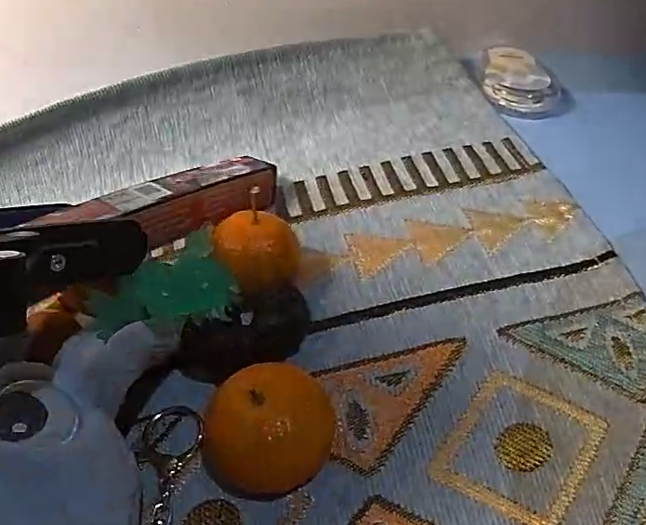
Calculate the distance from the green toy at pixel (183, 293) to the keychain at pixel (164, 474). Answer: 6.0 cm
If I'm looking through this camera, how far away is the box at pixel (202, 195)? Answer: 20.8 cm
How far off is the box at pixel (202, 195) from the orange at pixel (269, 427)? Answer: 9.7 cm
How far is the point at (416, 77) located from the point at (497, 4)? Answer: 9.3 cm
the depth at the green toy at pixel (183, 293)? Answer: 18.4 cm
